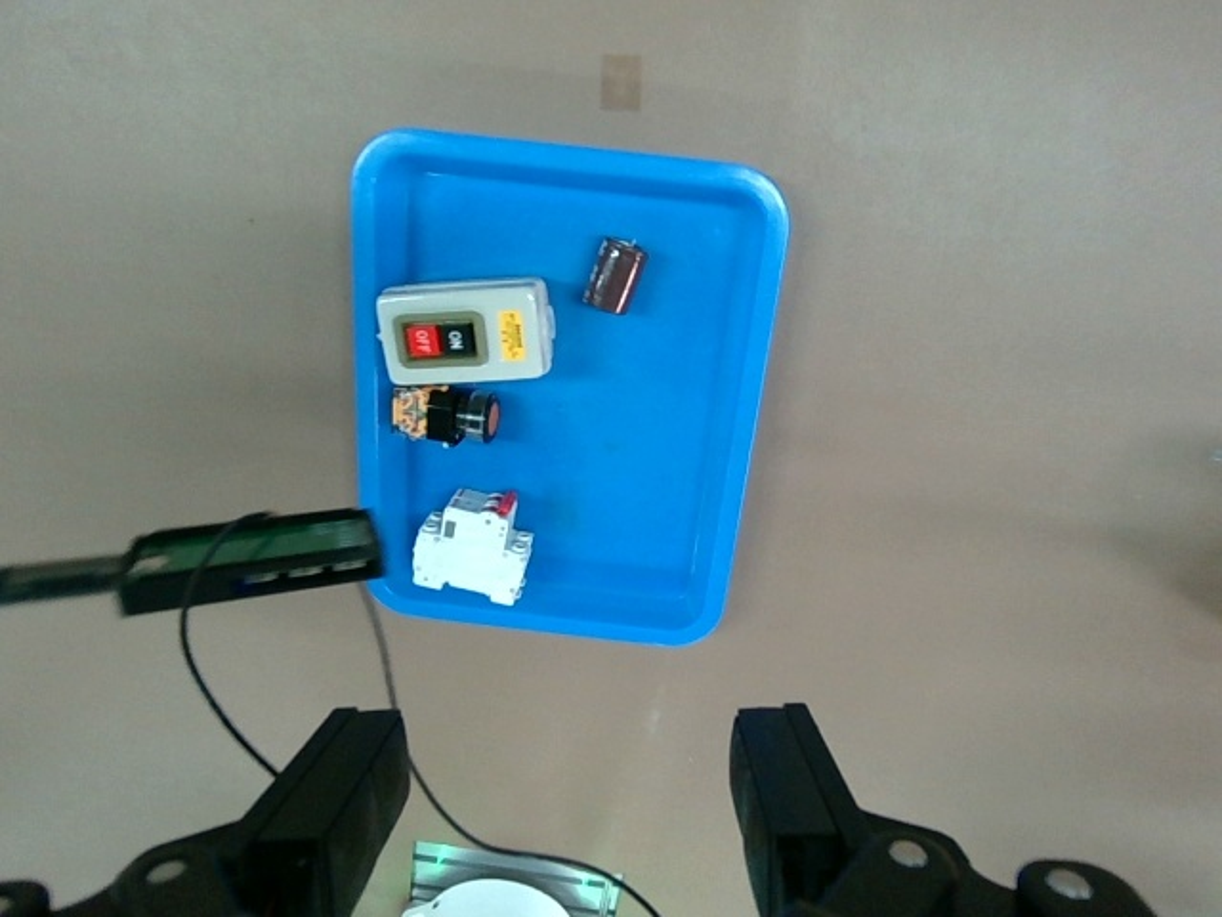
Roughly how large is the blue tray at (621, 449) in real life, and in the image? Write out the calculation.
True span ≈ 32.8 cm
Edges: (523, 627), (576, 148)
Span in the image = √((576 − 523)² + (627 − 148)²) = 482 px
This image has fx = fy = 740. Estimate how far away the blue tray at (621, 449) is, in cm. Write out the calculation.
Distance = focal length × true span ÷ span in the image = 740 × 32.8 ÷ 482 = 50.4 cm
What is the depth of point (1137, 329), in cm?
47.3
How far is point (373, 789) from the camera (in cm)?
13.6
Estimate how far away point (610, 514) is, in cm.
54.3
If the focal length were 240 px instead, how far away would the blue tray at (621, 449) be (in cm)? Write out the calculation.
Distance = focal length × true span ÷ span in the image = 240 × 32.8 ÷ 482 = 16.3 cm
